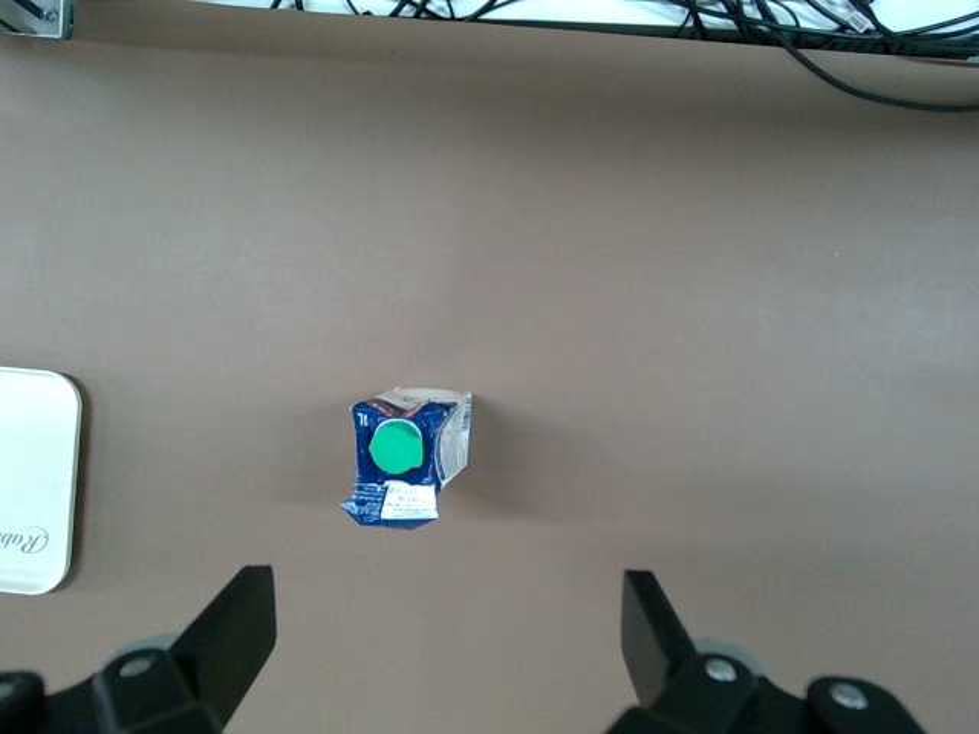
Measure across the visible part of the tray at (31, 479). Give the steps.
True size ≈ 21.8 cm
Edges: (42, 370), (42, 594)
Size in the image = 594 − 370 = 224 px
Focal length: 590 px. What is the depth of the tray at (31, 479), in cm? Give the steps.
Depth = focal length × true size ÷ size in the image = 590 × 21.8 ÷ 224 = 57.4 cm
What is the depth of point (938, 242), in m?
0.543
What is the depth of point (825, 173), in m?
0.546
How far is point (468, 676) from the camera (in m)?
0.571
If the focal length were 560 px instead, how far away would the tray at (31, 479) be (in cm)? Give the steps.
Depth = focal length × true size ÷ size in the image = 560 × 21.8 ÷ 224 = 54.5 cm
